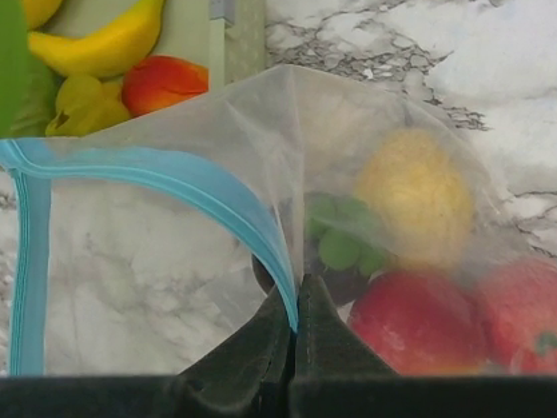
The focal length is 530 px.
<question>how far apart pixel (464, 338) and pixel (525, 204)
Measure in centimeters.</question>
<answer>11.1 centimeters</answer>
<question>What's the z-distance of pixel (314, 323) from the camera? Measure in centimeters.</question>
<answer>10.4 centimeters</answer>
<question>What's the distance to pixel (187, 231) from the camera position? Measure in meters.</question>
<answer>0.423 meters</answer>
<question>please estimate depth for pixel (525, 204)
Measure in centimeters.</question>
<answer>31.0 centimeters</answer>
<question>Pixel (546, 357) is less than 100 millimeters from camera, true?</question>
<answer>no</answer>
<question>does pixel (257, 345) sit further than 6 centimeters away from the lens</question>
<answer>yes</answer>
